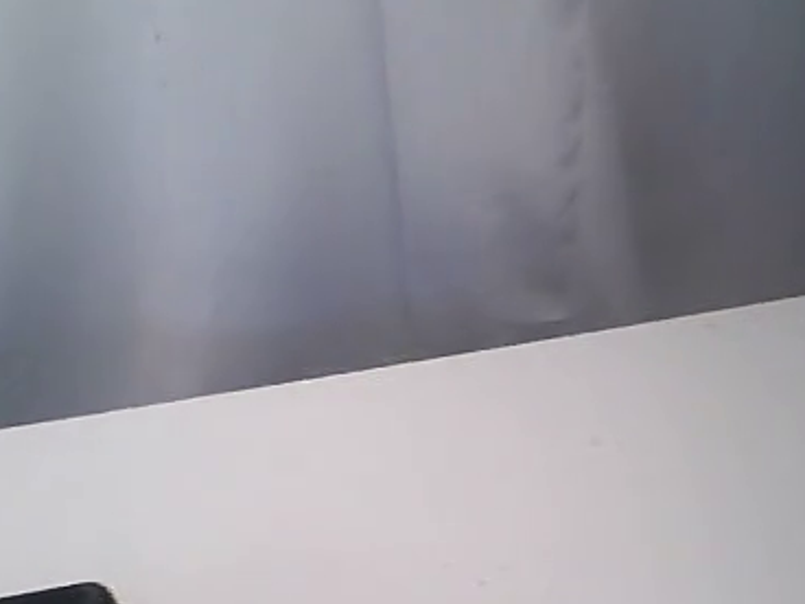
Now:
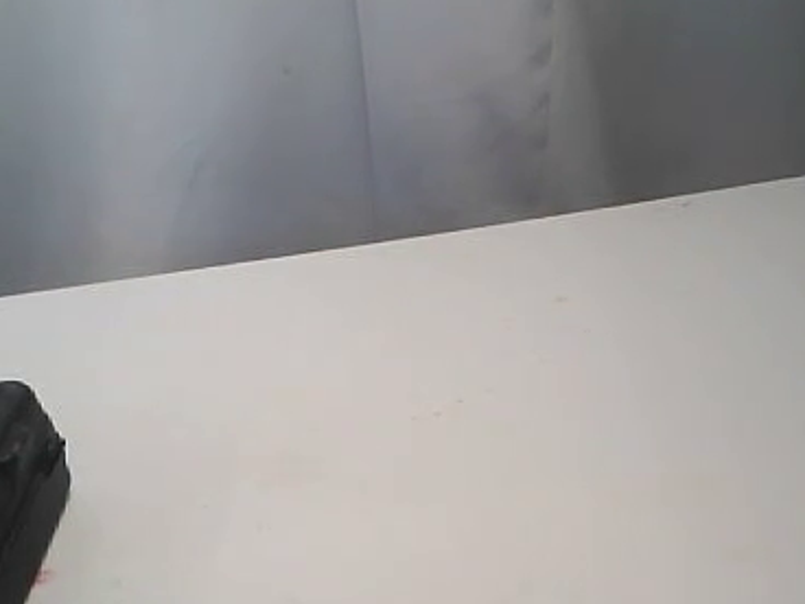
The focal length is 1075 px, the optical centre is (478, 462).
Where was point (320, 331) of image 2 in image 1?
[365, 476]
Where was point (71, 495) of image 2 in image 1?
out of view
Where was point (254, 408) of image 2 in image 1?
[309, 570]
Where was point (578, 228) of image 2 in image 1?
[608, 351]
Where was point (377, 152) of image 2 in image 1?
[408, 246]
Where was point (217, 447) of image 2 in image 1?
out of view
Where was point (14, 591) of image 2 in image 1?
out of view
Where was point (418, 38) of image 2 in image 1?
[448, 143]
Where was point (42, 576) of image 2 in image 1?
out of view
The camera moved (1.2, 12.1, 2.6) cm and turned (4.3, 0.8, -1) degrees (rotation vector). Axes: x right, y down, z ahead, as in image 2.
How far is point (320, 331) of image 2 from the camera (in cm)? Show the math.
Match in image 1: (365, 476)
Lens distortion: small
Without the rotation = (365, 476) rotated by (-4.3, -0.8, 1) degrees = (348, 555)
Disparity in y = 555 - 331 = 224 px
Pixels from centre = 555 - 462 = 93 px
Depth = (focal length · move down - pixels from centre · move ahead) / disparity = (1075 · 12.1 - 93 · 2.6) / 224 = (13007.5 - 241.8) / 224 = 12765.7 / 224 = 57.0 cm
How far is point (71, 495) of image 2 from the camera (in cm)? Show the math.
Match in image 1: out of view, so can't triangulate
Estimated depth ≈ 48.0 cm
